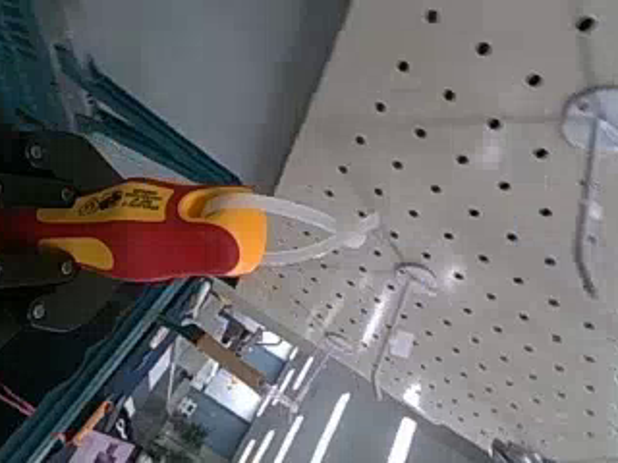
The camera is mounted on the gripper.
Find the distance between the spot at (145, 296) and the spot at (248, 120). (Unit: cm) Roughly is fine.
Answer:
19 cm.
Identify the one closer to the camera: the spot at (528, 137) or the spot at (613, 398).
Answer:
The spot at (528, 137).
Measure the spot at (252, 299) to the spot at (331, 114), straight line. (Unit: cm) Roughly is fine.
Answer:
30 cm.
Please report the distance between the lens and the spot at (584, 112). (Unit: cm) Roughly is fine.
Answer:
20 cm.
